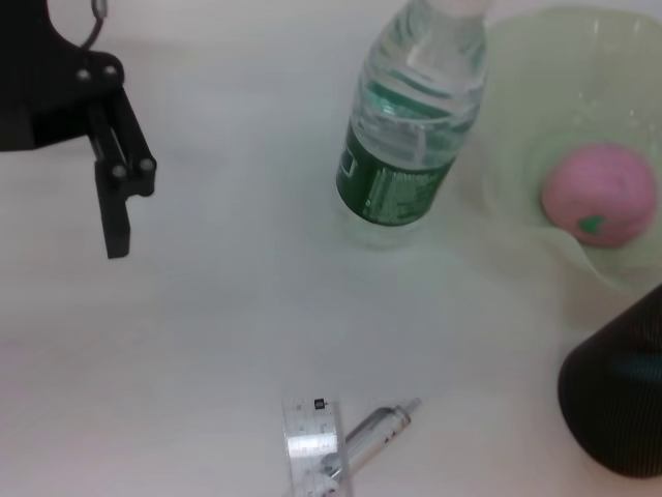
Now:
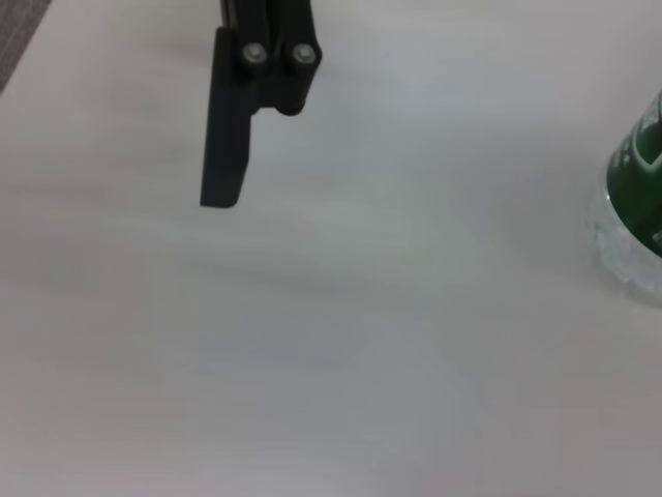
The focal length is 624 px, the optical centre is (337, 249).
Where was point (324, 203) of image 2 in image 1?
[168, 232]
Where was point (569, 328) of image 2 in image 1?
[335, 275]
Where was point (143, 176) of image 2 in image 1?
[37, 241]
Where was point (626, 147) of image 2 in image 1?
[340, 164]
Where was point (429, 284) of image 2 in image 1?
[247, 268]
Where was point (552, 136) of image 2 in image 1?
[309, 157]
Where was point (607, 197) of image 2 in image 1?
[339, 194]
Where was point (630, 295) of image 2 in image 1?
[368, 248]
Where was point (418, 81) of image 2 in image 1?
[215, 136]
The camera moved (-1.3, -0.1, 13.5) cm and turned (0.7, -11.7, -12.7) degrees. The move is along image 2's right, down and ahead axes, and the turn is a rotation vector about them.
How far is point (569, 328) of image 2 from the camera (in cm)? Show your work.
In image 1: (335, 275)
Lens distortion: small
Corrected for the turn = (335, 275) rotated by (-0.7, 11.7, 12.7) degrees = (456, 296)
Shift in x = 456 - 569 = -113 px
Pixels from centre = 456 - 337 = 119 px
Depth = (focal length * move right - pixels from centre * move ahead) / shift = (624 * (-1.3) - 119 * 13.5) / (-113) = (-811.2 - 1606.5) / (-113) = -2417.7 / (-113) = 21.4 cm
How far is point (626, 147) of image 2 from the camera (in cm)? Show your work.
In image 1: (340, 164)
Lens distortion: small
Corrected for the turn = (340, 164) rotated by (-0.7, 11.7, 12.7) degrees = (487, 187)
Shift in x = 487 - 626 = -139 px
Pixels from centre = 487 - 337 = 150 px
Depth = (focal length * move right - pixels from centre * move ahead) / shift = (624 * (-1.3) - 150 * 13.5) / (-139) = (-811.2 - 2025) / (-139) = -2836.2 / (-139) = 20.4 cm
